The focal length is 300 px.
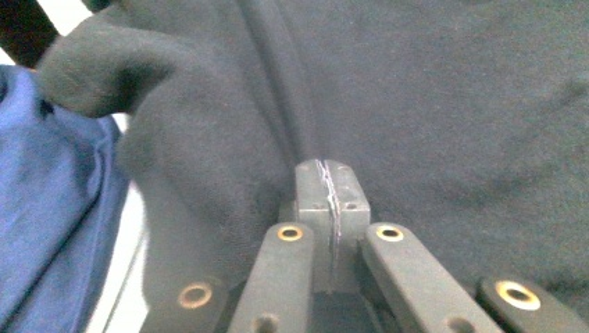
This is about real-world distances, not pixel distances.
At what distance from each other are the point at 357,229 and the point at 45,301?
177mm

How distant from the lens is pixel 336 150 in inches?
6.02

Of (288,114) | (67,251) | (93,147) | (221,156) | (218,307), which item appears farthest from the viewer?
(93,147)

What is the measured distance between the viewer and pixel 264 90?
0.16 meters

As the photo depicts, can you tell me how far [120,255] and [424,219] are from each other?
0.590ft

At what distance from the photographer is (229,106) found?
0.14 metres

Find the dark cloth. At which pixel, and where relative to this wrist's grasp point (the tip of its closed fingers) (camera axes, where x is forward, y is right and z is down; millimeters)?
[432,90], offset (53, 67, -48)

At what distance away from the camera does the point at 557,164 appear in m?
0.14

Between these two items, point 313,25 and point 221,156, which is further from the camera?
point 313,25

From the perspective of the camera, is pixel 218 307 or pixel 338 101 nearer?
pixel 218 307

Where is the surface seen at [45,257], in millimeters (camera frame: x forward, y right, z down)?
(162, -134, 50)

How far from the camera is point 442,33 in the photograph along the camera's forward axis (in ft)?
0.57

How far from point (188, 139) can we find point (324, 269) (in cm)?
7.6

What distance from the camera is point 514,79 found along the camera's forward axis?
0.542ft

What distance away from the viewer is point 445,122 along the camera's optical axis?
157 mm

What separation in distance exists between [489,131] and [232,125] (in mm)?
126

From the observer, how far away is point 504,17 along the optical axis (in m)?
0.17

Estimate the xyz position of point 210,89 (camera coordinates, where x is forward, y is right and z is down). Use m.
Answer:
(0.136, -0.038, -0.034)
